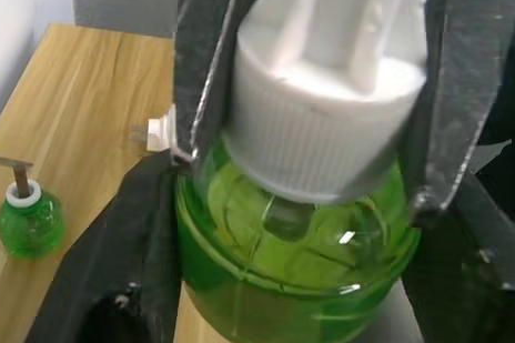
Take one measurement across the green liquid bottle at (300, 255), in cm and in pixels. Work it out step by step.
Actual size ≈ 3.6 cm
Endpoints: (179, 242), (405, 267)
Size in pixels = √((405 − 179)² + (267 − 242)²) = 227 px
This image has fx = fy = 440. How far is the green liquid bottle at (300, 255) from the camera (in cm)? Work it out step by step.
Depth = focal length × actual size / size in pixels = 440 × 3.6 / 227 = 7.0 cm
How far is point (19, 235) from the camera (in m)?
0.291
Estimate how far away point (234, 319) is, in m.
0.074
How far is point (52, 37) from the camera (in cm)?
52.3
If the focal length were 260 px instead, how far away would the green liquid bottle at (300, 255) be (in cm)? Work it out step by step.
Depth = focal length × actual size / size in pixels = 260 × 3.6 / 227 = 4.1 cm
